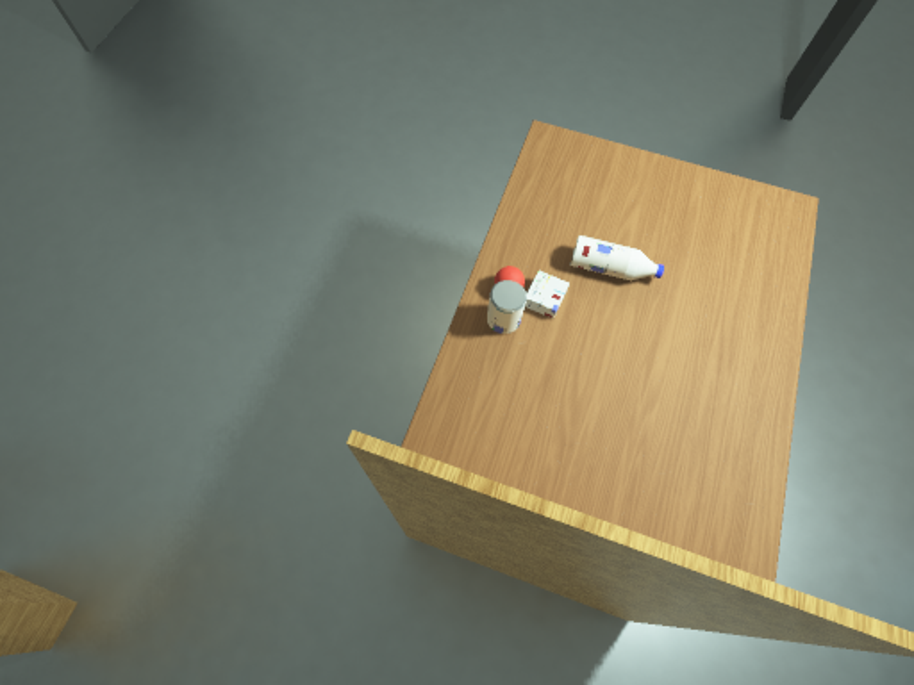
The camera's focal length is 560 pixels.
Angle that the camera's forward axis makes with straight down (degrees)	24
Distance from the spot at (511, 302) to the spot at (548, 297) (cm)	12.7
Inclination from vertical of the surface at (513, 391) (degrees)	90
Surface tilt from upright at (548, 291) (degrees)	90
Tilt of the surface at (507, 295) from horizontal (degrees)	0
